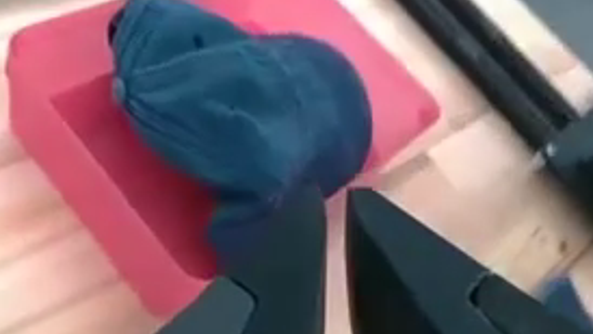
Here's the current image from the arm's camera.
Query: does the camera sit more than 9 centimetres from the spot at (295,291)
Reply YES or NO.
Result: NO
